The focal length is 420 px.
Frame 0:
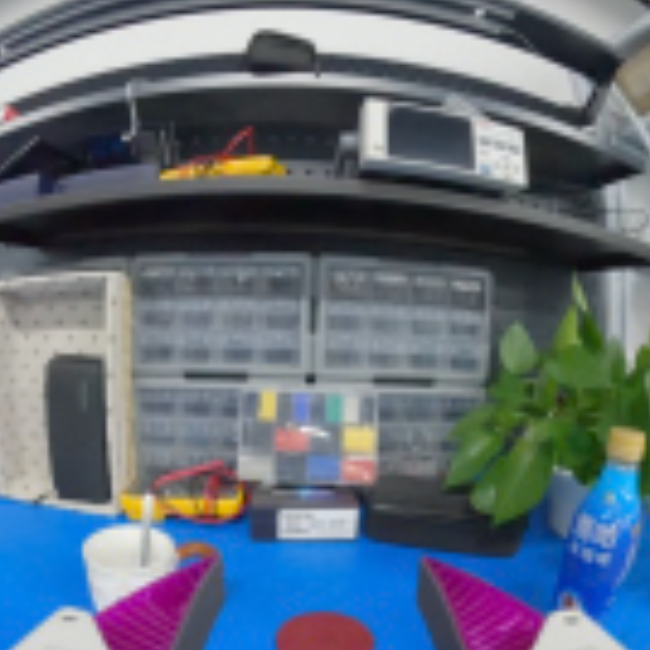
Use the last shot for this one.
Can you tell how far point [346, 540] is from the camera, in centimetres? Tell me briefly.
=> Close to 50.3 cm.
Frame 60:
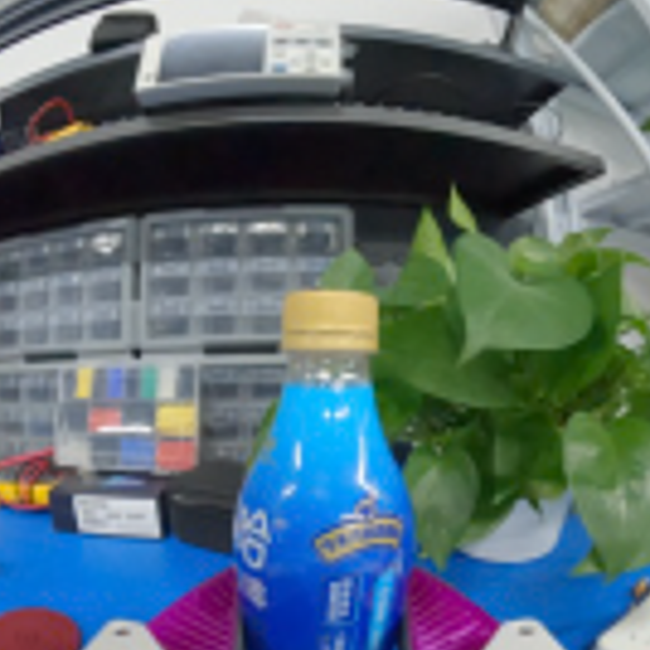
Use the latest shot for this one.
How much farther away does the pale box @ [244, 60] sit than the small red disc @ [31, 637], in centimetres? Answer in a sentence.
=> It's 18.0 cm deeper.
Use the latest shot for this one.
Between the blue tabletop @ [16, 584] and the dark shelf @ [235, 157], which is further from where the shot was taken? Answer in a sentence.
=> The dark shelf is the more distant one.
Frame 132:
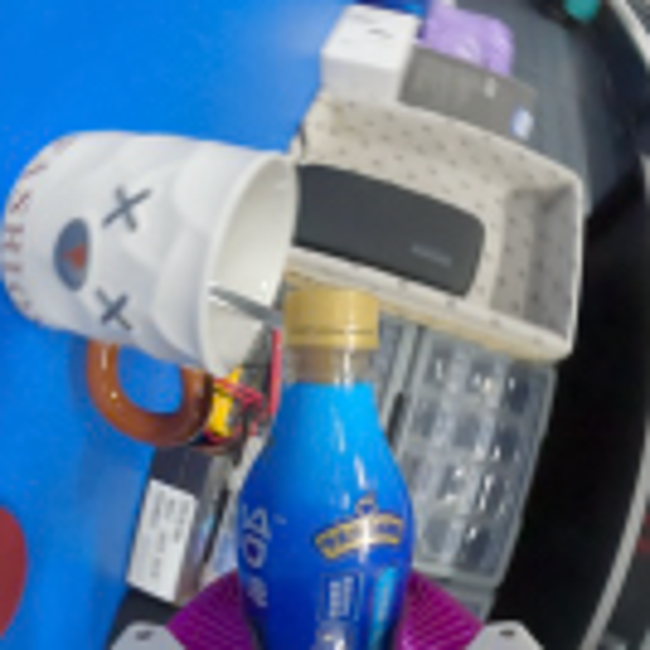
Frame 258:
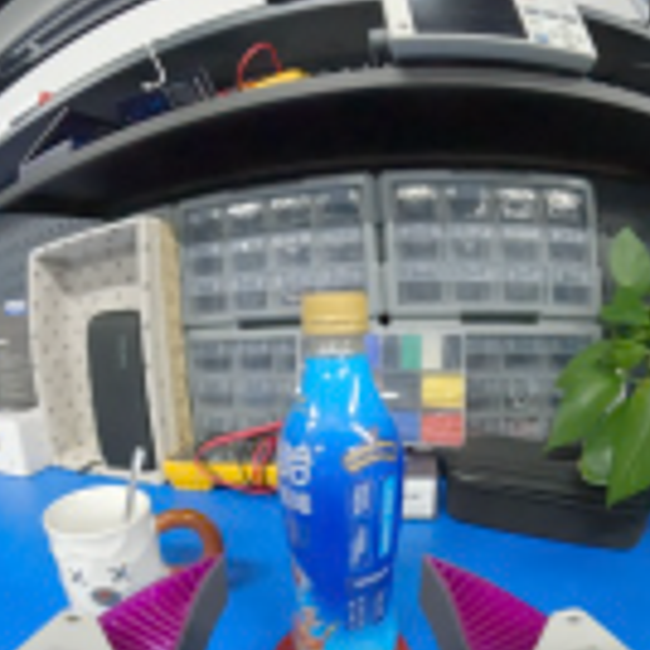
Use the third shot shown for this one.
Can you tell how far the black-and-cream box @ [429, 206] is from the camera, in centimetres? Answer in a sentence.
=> The depth is 42.7 cm.
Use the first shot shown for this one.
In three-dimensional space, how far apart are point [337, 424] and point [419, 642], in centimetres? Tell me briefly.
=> 32.8 cm or so.
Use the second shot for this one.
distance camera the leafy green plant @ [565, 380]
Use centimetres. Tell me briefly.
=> 21.4 cm or so.
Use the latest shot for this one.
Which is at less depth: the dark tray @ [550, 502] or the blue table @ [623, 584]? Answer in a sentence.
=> Pretty sure it's the blue table.
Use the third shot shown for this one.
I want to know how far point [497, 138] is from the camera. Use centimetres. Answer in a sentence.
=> The camera is 45.6 cm from point [497, 138].
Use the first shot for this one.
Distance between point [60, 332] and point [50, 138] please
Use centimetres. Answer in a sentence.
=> It comes to 40.4 cm.
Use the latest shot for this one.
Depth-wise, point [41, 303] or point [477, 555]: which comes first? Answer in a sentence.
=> The nearer one is point [477, 555].
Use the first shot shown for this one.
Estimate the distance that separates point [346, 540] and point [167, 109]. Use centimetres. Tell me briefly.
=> Estimated: 73.5 cm.
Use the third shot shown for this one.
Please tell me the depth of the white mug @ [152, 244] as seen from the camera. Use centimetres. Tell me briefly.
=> Roughly 10.5 cm.
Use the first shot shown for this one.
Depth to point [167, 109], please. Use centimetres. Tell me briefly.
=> Around 62.4 cm.
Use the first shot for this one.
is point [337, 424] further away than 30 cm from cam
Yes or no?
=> Yes.
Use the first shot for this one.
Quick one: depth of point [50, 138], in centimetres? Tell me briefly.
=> Close to 63.4 cm.
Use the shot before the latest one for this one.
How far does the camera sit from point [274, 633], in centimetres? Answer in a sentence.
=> That's 8.8 cm.
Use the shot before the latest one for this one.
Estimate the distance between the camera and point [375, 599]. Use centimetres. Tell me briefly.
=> Looks like 8.9 cm.
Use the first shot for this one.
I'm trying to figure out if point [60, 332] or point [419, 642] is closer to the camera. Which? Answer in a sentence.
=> That would be point [419, 642].
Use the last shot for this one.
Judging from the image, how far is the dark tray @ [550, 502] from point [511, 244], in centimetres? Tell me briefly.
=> ~30.4 cm
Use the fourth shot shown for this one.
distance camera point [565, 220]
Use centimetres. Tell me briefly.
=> About 46.0 cm.
